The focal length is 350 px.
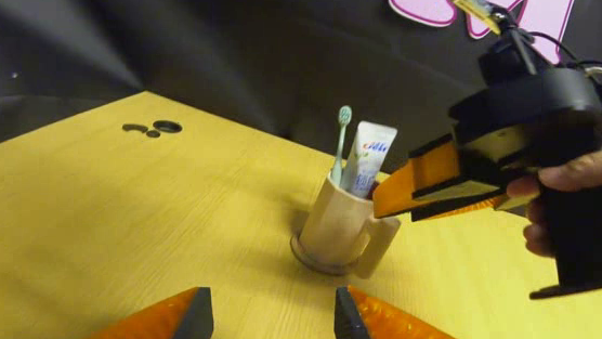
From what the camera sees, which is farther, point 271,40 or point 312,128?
point 312,128

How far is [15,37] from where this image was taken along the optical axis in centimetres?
48.3

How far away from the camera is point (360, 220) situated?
1.181ft

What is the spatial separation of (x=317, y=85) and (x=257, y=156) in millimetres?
191

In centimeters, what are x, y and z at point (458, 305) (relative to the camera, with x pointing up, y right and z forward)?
(-20.1, 20.1, 38.0)

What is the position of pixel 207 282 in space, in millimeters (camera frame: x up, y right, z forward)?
(-124, -87, 308)

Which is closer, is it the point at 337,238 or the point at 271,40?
the point at 337,238

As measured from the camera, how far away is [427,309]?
0.365 m

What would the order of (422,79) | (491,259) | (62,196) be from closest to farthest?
(62,196), (491,259), (422,79)

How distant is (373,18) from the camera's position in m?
0.524

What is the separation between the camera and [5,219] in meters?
0.255

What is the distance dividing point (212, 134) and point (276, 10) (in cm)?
28.3

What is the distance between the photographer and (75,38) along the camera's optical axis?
0.563 metres

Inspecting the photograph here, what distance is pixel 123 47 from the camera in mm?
612

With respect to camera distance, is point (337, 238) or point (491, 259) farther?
point (491, 259)

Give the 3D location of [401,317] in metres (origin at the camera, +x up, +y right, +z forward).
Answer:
(-0.069, 0.041, 0.126)

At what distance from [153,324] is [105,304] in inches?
6.77

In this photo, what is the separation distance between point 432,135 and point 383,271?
13.57 inches

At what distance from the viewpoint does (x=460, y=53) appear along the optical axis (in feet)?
1.737

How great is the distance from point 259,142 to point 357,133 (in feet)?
1.109

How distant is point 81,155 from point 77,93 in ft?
1.109

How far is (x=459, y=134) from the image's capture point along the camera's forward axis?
17.0 cm

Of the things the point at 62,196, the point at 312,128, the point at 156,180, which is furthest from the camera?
the point at 312,128
